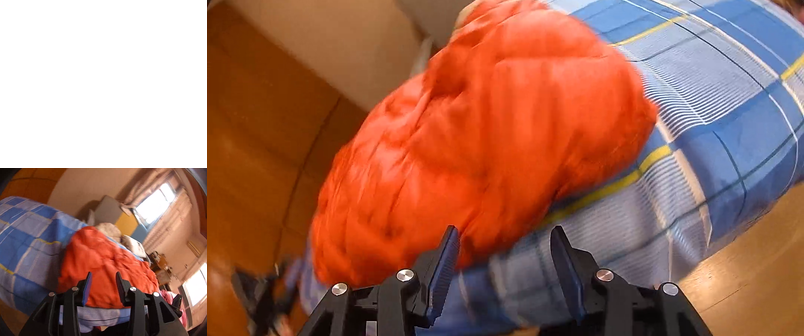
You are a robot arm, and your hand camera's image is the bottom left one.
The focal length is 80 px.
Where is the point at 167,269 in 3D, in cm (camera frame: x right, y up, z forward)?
(227.3, -54.2, 212.5)

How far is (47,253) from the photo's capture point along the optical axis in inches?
7.75

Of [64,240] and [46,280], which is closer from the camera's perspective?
[46,280]

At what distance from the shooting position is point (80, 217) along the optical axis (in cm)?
135.9

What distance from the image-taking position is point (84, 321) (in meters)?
0.131

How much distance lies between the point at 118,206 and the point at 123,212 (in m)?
0.118

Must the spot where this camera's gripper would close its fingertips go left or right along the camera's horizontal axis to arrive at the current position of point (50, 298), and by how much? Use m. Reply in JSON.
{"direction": "left", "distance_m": 0.051}

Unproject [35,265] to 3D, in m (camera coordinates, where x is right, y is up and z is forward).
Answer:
(-0.175, -0.030, 0.148)

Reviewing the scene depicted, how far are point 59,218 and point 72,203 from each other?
1.137 m

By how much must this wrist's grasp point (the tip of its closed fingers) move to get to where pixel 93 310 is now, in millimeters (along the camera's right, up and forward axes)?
(-24, -107, 32)

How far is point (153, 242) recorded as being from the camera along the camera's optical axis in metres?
1.639

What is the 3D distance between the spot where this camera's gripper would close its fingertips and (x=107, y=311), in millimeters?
132

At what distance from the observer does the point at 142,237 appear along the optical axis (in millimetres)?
1467

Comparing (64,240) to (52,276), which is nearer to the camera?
(52,276)

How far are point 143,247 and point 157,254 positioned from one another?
784mm

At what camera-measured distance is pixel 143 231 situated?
1404 mm

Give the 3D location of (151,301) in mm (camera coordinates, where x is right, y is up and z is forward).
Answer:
(48, -48, 59)

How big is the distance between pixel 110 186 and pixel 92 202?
1.482 ft

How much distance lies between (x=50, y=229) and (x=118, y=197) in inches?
54.08

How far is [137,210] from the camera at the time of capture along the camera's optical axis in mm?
1309

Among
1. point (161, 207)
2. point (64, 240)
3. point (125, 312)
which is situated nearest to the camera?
point (125, 312)

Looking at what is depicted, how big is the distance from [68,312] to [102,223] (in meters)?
1.005

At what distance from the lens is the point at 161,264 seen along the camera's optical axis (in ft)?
6.421

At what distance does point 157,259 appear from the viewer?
6.283ft

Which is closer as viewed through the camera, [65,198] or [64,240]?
[64,240]

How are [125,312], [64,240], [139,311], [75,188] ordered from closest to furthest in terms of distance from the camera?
[139,311] < [125,312] < [64,240] < [75,188]

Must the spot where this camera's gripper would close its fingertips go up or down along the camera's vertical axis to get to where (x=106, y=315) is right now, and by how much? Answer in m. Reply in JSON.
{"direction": "down", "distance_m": 0.128}
